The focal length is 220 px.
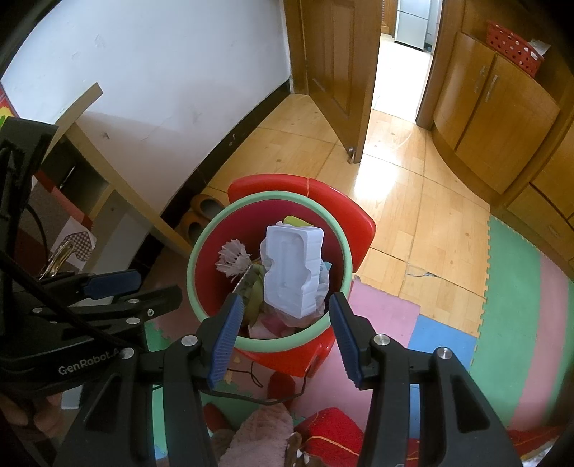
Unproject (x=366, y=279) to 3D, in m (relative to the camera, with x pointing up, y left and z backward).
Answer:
(-0.138, -0.285, -0.759)

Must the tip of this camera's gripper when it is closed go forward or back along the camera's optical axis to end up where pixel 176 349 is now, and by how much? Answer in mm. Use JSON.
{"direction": "back", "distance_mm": 62}

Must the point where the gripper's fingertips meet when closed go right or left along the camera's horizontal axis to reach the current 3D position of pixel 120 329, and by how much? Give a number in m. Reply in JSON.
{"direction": "left", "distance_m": 0.072}

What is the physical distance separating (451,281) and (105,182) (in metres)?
1.110

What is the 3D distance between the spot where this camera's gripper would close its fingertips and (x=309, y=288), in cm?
14.2

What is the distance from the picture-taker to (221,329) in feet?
0.276

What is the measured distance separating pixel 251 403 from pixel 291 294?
2.013ft

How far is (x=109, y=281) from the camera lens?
0.129 meters

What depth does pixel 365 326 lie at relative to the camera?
8.6 centimetres

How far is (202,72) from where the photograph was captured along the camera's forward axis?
672 millimetres

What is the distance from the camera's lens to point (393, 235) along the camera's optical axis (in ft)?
2.694

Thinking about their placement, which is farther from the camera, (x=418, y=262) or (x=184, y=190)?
(x=184, y=190)

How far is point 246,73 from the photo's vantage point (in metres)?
0.899

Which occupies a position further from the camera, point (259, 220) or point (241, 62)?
point (241, 62)

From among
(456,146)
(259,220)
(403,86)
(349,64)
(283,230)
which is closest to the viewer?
(283,230)

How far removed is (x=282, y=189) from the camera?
1.209 feet

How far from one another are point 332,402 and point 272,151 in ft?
3.745

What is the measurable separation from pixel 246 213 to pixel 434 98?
1.321 m

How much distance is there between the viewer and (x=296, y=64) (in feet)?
3.693

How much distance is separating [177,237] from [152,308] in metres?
0.448

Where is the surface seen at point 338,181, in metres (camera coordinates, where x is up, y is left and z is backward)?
(0.272, -0.231, -0.958)

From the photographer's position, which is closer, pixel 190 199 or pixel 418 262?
pixel 418 262

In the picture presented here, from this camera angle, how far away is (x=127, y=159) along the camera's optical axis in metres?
0.584

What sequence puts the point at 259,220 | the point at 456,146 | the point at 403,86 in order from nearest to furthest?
the point at 259,220, the point at 456,146, the point at 403,86

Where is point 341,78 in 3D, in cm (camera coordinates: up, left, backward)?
(72.7, -24.1, -77.0)

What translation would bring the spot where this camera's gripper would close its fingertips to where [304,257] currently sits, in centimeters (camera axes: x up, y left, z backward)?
(1.8, -1.9, -12.7)

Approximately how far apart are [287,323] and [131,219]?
2.405ft
